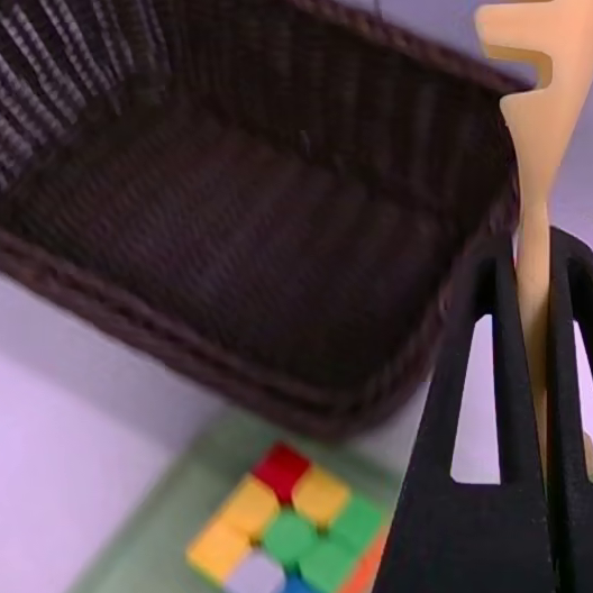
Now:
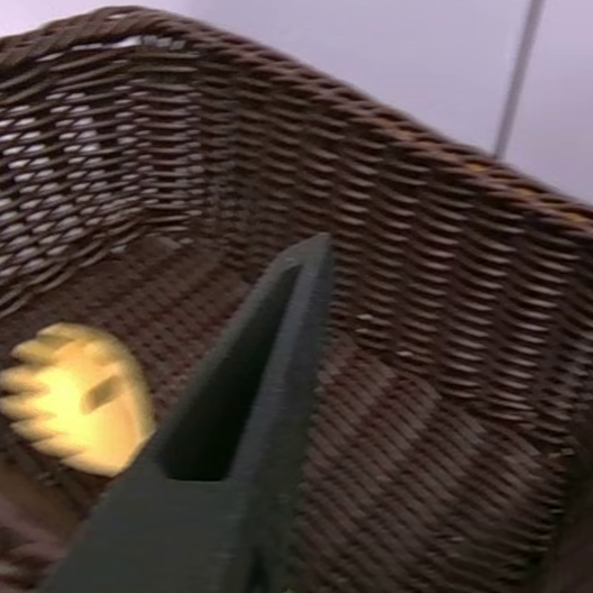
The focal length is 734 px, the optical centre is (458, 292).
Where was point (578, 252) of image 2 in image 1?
[441, 83]
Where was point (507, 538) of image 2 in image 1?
[418, 282]
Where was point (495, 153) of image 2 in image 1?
[375, 10]
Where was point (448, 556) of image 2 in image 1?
[378, 296]
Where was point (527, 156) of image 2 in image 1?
[396, 12]
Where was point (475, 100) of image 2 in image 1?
out of view
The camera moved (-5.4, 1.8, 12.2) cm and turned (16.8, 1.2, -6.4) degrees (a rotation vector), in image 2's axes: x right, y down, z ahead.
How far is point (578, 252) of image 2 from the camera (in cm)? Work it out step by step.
Same point in image 1: (441, 83)
Lens distortion: small
Without the rotation = (441, 83) rotated by (-16.8, -1.2, 6.4) degrees = (437, 302)
Disparity in x = 437 - 578 = -141 px
Pixels from centre = 437 - 458 = -21 px
Depth = (focal length * move right - pixels from centre * move ahead) / disparity = (734 * (-5.4) - (-21) * 12.2) / (-141) = (-3963.6 - (-256.2)) / (-141) = -3707.4 / (-141) = 26.3 cm
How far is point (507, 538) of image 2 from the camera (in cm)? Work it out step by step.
Same point in image 1: (418, 282)
Lens distortion: small
Without the rotation = (418, 282) rotated by (-16.8, -1.2, 6.4) degrees = (390, 497)
Disparity in x = 390 - 507 = -117 px
Pixels from centre = 390 - 458 = -68 px
Depth = (focal length * move right - pixels from centre * move ahead) / disparity = (734 * (-5.4) - (-68) * 12.2) / (-117) = (-3963.6 - (-829.6)) / (-117) = -3134 / (-117) = 26.8 cm
